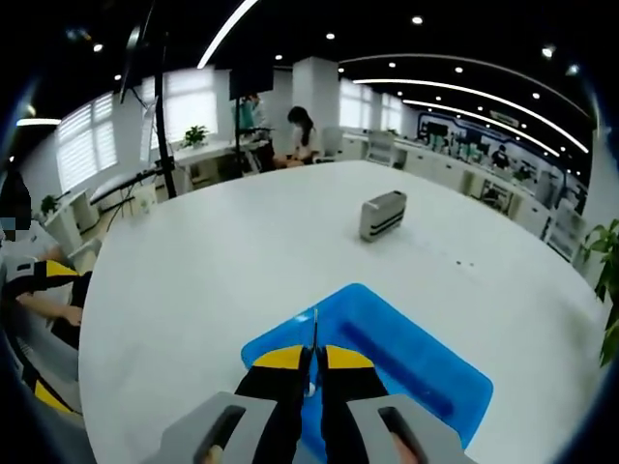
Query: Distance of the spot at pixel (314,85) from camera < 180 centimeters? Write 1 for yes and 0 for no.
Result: 0
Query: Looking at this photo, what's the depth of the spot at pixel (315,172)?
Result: 73.1 centimeters.
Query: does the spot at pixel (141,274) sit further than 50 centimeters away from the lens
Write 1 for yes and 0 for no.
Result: 0
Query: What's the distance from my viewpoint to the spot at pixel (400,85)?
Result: The spot at pixel (400,85) sits about 410.6 centimeters away.
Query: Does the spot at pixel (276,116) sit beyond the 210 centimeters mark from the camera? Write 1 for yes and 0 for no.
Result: 1
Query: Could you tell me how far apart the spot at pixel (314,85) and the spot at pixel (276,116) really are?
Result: Close to 122.6 centimeters.
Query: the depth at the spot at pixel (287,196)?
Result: Estimated at 50.7 centimeters.
